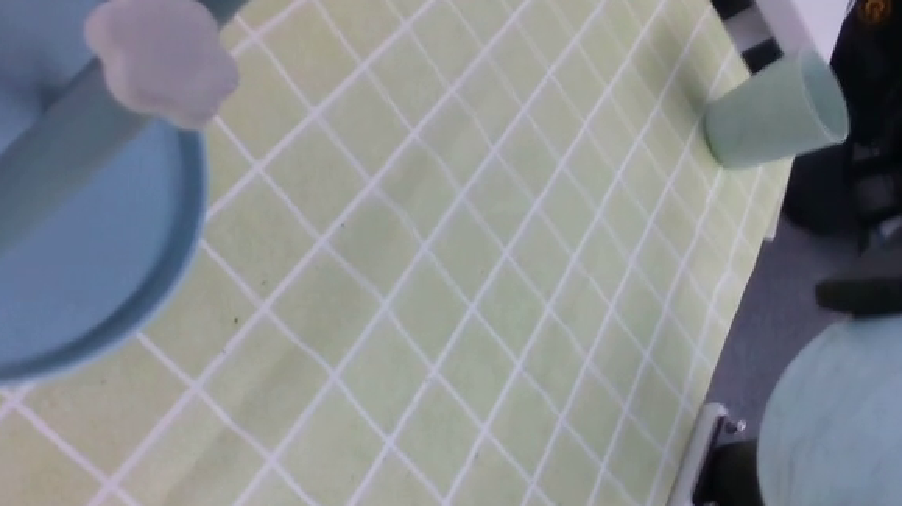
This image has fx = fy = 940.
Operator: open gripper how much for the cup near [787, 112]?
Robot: roughly 2.6 inches
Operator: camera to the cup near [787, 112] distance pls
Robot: roughly 27.9 inches
